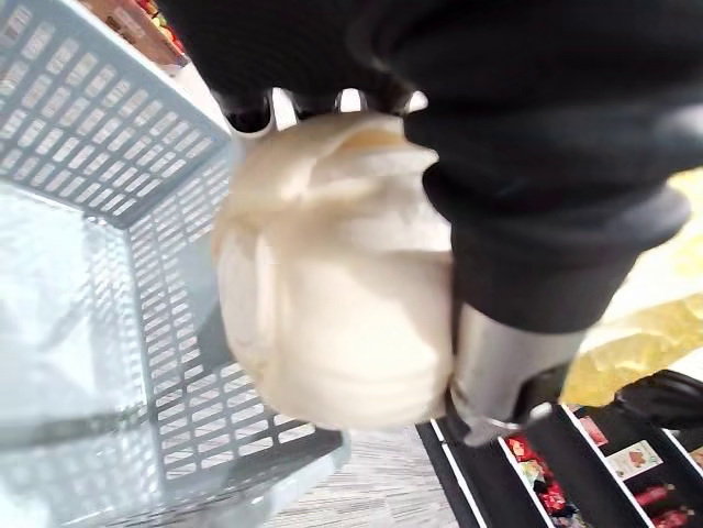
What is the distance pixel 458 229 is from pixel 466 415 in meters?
0.050

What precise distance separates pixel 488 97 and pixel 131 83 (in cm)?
30.4

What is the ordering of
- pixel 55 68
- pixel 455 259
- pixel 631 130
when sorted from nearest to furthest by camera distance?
pixel 631 130 < pixel 455 259 < pixel 55 68

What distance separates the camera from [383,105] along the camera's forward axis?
0.326 ft

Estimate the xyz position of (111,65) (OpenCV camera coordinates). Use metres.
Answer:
(-0.178, -0.149, 0.237)

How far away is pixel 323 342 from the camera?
0.078m

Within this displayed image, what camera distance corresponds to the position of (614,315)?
11.0 centimetres

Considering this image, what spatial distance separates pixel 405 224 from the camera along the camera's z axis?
7.9cm

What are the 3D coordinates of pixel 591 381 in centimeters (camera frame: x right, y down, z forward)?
(8.6, 4.0, 12.4)

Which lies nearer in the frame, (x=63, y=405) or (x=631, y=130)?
(x=631, y=130)

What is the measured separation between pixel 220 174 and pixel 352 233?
0.920 ft

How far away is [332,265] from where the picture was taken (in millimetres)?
76

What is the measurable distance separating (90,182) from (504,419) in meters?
0.380

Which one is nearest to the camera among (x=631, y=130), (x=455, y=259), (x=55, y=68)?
(x=631, y=130)

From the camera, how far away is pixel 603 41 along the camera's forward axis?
3.9 cm

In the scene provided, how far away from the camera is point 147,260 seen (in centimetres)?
33.7

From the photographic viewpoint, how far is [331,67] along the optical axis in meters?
0.073

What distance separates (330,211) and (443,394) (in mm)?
56

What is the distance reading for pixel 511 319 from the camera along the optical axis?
6.7 centimetres

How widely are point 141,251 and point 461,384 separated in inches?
14.40

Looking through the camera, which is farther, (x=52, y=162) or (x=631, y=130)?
(x=52, y=162)

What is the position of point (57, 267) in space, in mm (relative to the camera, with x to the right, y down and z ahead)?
(-259, -5, 283)

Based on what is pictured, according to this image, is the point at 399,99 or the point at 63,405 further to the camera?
the point at 63,405
